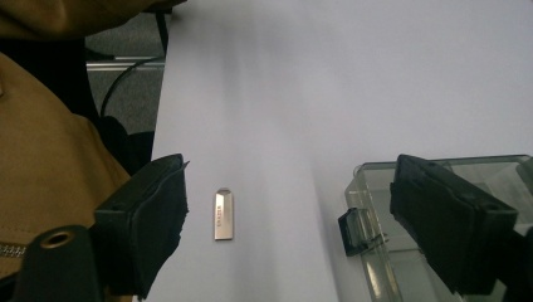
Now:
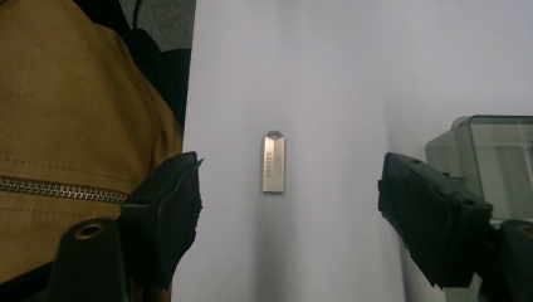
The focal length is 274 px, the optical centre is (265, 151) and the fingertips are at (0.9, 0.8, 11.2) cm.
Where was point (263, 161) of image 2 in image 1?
[215, 213]
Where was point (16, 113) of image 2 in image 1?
out of view
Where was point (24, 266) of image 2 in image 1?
out of view
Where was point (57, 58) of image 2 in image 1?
[36, 139]
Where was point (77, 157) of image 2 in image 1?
[43, 221]
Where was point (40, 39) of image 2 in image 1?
[24, 125]
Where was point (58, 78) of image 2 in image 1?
[35, 155]
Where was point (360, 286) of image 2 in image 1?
out of view
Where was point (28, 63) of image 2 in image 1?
[10, 143]
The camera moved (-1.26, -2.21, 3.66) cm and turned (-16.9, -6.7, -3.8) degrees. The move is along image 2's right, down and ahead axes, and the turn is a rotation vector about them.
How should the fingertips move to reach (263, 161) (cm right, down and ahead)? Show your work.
Same point in image 1: (215, 213)
Lens distortion: small
With the camera's turn undone = (215, 213) rotated by (16.9, 6.7, 3.8) degrees = (247, 129)
Shift in y = 129 - 161 = -32 px
Pixels from centre = 129 - 151 = -22 px
Depth = (focal length × move down - pixels from centre × move ahead) / shift = (274 × (-2.21) - (-22) × 3.66) / (-32) = (-605.54 - (-80.52)) / (-32) = -525.02 / (-32) = 16.4 cm
Right of the camera = (x - centre x) × depth / focal length = (263 - 265) × 16.4 / 274 = -0.1 cm
Down from the camera = (y - centre y) × depth / focal length = (161 - 151) × 16.4 / 274 = 0.6 cm
Offset = (right, down, depth) - fingertips = (-0.1, 0.6, 16.4) - (0.9, 0.8, 11.2) = (-1.0, -0.2, 5.2) cm
Between the fingers? no
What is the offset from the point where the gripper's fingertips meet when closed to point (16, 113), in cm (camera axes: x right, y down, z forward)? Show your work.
Same point in image 1: out of view, so can't triangulate
Depth ≈ 14.3 cm
Right of the camera = (x - centre x) × depth / focal length = (16 - 265) × 14.3 / 274 = -13.0 cm
Down from the camera = (y - centre y) × depth / focal length = (113 - 151) × 14.3 / 274 = -2.0 cm
Offset = (right, down, depth) - fingertips = (-13.0, -2.0, 14.3) - (0.9, 0.8, 11.2) = (-13.9, -2.8, 3.1) cm
Between the fingers? no
